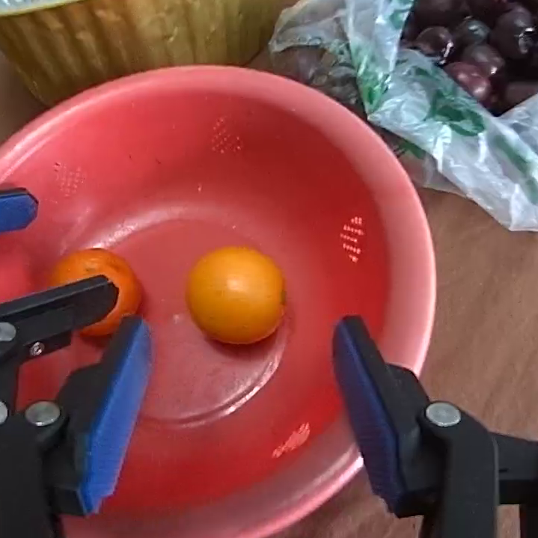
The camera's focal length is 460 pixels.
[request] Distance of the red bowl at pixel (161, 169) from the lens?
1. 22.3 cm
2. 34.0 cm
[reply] 1
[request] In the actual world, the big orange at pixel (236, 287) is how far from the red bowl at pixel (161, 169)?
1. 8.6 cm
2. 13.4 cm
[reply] 1
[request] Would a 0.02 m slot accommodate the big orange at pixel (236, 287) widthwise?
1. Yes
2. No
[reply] 2
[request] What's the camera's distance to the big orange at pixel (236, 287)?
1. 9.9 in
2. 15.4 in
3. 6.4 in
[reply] 3
